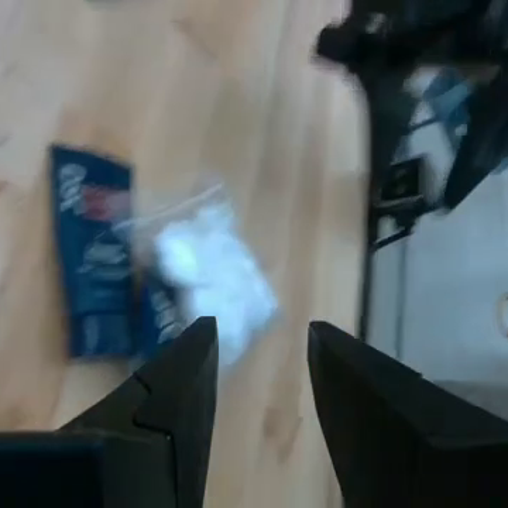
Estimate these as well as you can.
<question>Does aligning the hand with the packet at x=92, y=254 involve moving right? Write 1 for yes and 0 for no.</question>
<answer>0</answer>
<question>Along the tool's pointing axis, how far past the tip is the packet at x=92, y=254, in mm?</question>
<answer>96 mm</answer>
